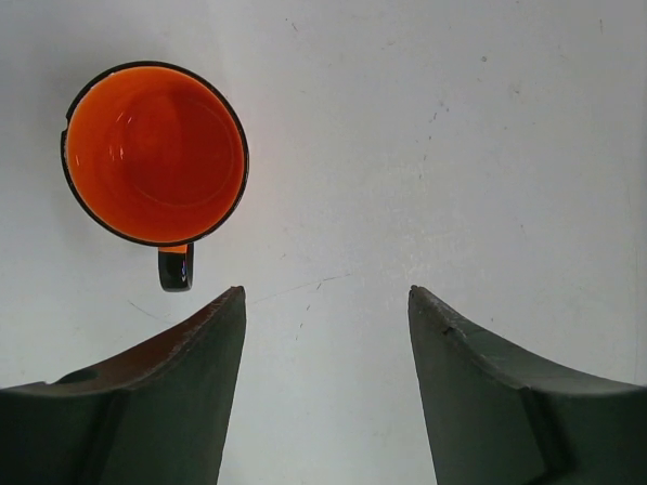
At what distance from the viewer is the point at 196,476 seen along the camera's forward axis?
0.315ft

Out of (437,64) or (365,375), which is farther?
(365,375)

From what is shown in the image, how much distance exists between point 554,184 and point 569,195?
0.019 m

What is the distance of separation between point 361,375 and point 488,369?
297 mm

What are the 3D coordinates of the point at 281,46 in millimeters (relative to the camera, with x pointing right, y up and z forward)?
(-29, 133, 287)

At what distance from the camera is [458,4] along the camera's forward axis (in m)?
0.304

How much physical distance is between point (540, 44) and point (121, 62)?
0.304m

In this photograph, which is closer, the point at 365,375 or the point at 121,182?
the point at 121,182

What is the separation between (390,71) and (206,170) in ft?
0.489

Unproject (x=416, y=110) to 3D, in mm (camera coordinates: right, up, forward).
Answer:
(70, 99, 316)

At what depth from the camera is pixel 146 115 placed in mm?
273

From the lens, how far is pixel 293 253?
1.060 ft

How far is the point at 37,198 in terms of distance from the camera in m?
0.279

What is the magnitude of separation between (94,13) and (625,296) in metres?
0.494

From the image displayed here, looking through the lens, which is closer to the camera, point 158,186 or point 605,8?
point 158,186

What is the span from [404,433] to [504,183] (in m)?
0.240

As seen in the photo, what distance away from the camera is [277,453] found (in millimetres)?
362

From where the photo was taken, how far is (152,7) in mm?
267

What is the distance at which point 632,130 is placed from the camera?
1.173 ft

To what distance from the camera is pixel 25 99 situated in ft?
0.869

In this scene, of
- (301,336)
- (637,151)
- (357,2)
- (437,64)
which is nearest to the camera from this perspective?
(357,2)

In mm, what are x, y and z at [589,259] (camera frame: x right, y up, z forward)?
(244, -15, 380)

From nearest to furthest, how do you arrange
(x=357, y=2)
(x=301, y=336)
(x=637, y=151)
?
1. (x=357, y=2)
2. (x=301, y=336)
3. (x=637, y=151)
